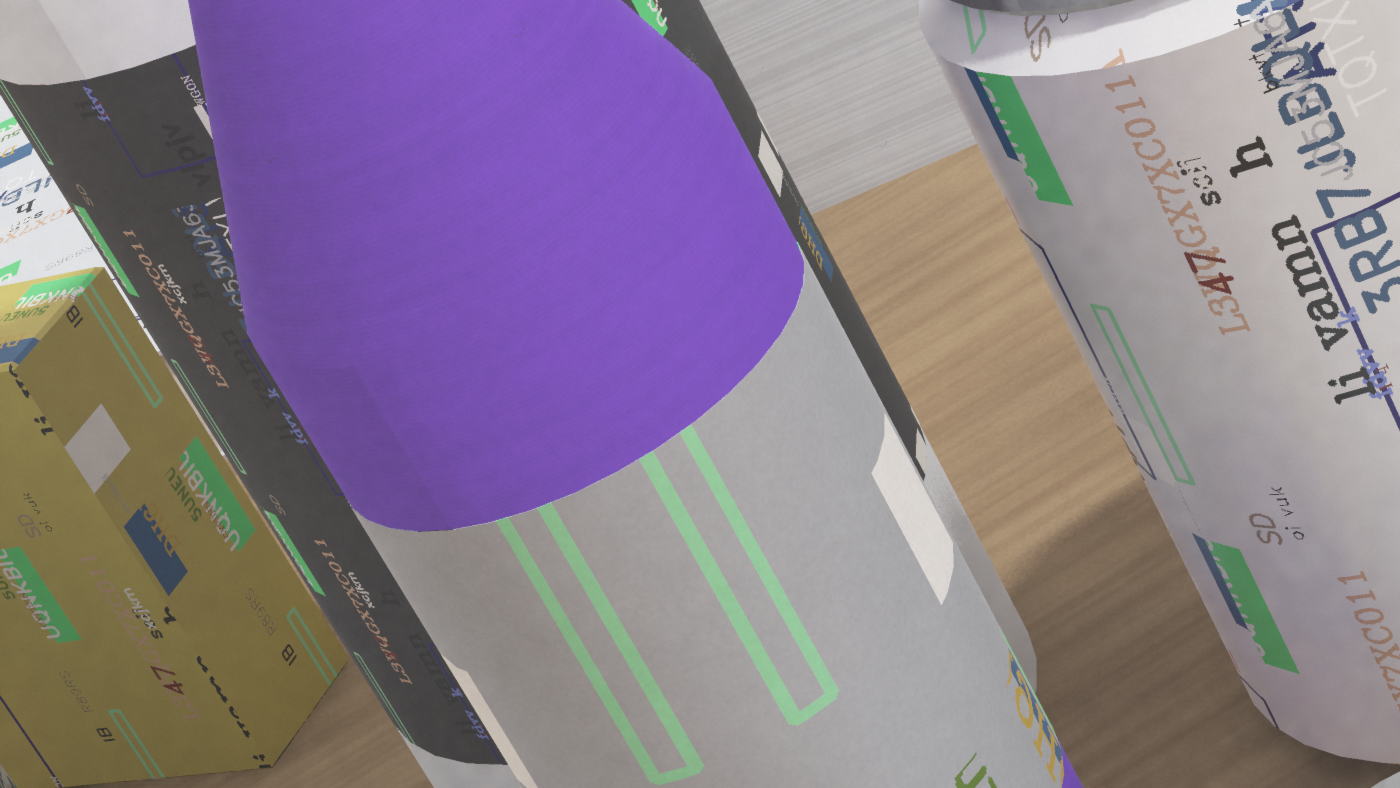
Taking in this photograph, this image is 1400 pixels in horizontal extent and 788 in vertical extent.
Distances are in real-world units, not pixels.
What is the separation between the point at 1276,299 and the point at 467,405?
0.105 metres

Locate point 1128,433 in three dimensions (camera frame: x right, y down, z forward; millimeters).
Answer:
(55, 5, 495)

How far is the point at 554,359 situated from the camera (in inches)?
16.16

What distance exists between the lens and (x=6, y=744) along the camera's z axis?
0.671 m

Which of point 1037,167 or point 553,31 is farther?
point 1037,167

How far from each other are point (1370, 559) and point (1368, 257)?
0.144 ft

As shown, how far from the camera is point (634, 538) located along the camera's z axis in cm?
42.1

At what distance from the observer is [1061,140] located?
0.458 metres

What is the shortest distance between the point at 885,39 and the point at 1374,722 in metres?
0.248

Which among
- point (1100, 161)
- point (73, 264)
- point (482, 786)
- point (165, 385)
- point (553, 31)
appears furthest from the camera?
point (73, 264)

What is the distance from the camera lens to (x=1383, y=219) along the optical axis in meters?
0.451

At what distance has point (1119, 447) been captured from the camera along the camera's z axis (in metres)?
0.606

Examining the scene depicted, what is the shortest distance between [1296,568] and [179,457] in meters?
0.222

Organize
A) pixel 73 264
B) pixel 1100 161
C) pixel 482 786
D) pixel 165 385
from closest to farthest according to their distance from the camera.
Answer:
pixel 1100 161 < pixel 482 786 < pixel 165 385 < pixel 73 264

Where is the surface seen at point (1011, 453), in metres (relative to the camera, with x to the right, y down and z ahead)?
(0.050, 0.010, 0.620)

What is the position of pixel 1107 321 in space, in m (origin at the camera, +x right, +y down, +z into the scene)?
(0.051, -0.009, 0.477)

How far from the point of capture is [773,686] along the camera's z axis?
432 mm

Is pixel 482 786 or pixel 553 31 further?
pixel 482 786

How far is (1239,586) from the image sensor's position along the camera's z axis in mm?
495

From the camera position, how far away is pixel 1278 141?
0.446 metres

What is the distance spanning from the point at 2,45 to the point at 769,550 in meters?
0.129

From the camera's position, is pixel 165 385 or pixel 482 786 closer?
pixel 482 786

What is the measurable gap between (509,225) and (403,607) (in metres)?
0.122
